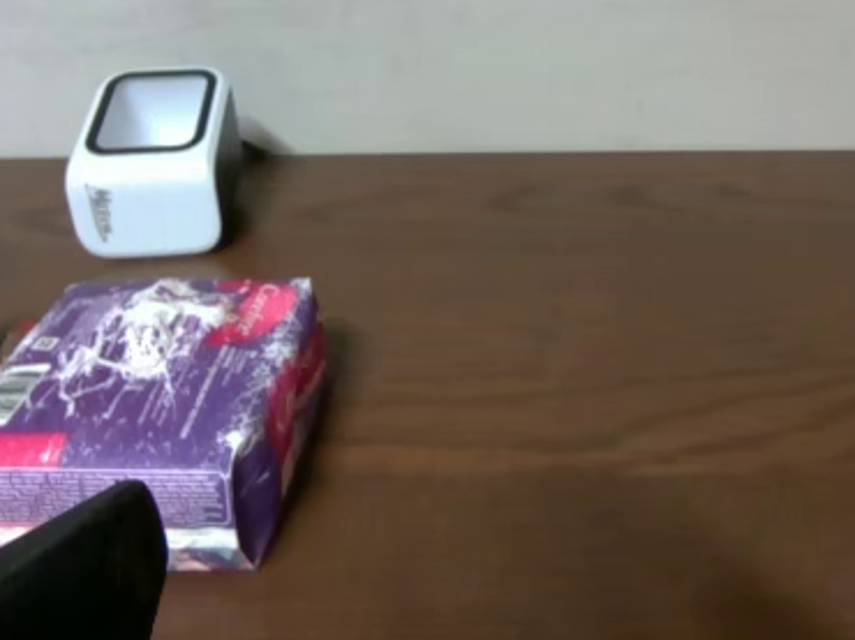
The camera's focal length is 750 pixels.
Looking at the image, how far left or right of the fingertips is the purple box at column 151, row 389?
(A) 13.8 cm right
(B) 13.8 cm left
=> (B) 13.8 cm left
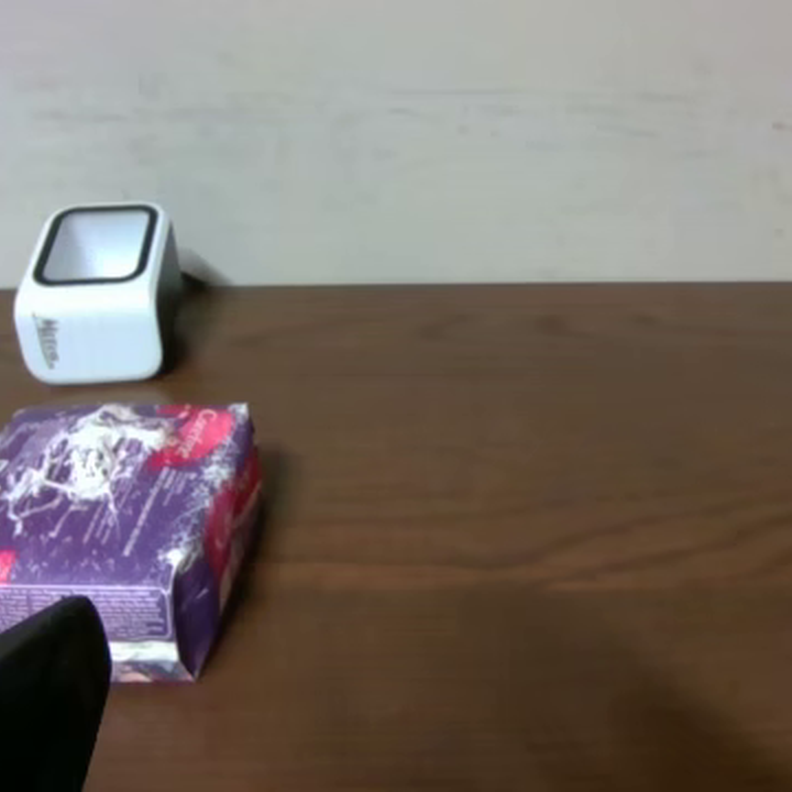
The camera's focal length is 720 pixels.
Looking at the image, how far left or right of the fingertips is the purple box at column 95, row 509?
(A) 13.8 cm right
(B) 13.8 cm left
=> (B) 13.8 cm left
